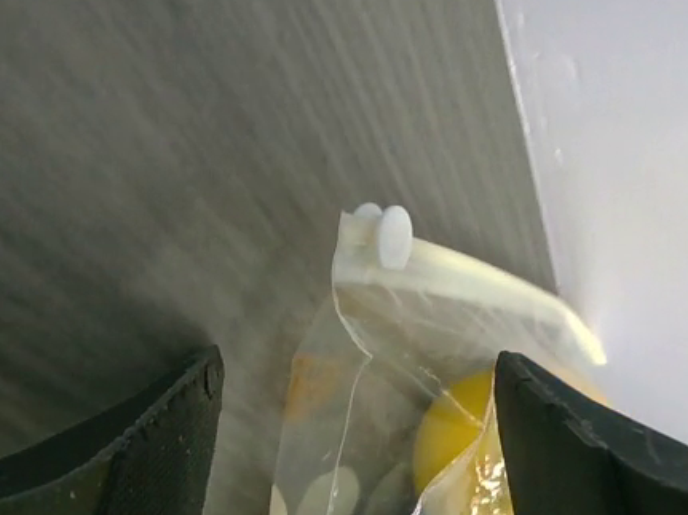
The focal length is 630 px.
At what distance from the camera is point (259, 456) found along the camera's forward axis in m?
0.172

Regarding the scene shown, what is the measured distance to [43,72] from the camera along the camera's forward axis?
0.346 ft

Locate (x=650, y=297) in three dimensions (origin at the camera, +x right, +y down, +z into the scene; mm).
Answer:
(135, 17, 267)

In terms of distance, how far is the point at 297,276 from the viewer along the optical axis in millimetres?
163

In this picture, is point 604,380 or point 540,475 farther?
point 604,380

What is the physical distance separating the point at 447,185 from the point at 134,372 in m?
0.113

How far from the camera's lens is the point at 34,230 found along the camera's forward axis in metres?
0.111

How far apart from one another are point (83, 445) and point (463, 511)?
0.158 m

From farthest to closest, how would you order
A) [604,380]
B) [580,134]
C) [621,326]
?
[604,380]
[621,326]
[580,134]

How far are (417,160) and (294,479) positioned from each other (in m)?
0.102

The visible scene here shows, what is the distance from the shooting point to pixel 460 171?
20.4cm

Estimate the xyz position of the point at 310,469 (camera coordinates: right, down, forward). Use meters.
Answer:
(-0.010, 0.065, 0.190)

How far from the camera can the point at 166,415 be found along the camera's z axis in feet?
0.354

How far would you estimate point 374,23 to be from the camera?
0.512 feet

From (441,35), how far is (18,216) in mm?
120

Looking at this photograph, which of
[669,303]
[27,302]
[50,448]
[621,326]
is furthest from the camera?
[621,326]

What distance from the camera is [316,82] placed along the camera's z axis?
148 millimetres

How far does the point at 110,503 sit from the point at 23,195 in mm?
55

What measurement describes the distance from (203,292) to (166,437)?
0.042 meters

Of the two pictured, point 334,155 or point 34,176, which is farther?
point 334,155

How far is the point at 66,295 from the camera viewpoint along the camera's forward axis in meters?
0.119

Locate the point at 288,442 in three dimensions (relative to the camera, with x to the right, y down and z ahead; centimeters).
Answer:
(-1.6, 5.3, 17.9)

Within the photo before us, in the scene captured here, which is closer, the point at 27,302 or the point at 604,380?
the point at 27,302
